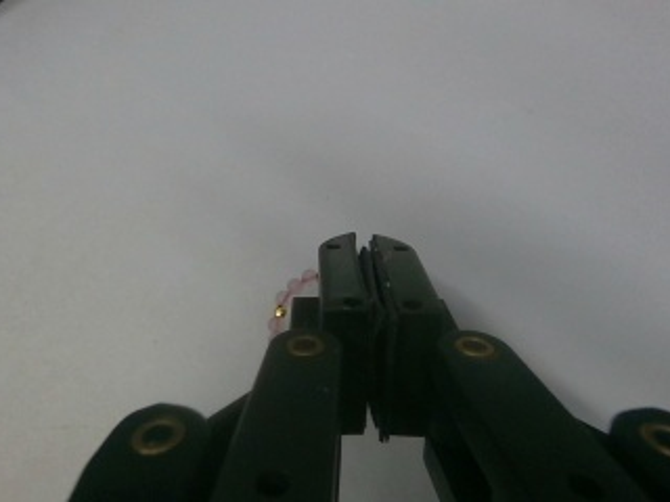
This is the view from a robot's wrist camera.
[request] In the actual world, the point at (38, 72) is how far from the point at (557, 67)?
[reply] 20.4 centimetres
[request] In the actual world, the point at (511, 172) is how far from the point at (522, 78)?
[reply] 4.3 centimetres
[request] In the actual world, the point at (505, 185) is how far from the point at (620, 120)?
[reply] 5.0 centimetres
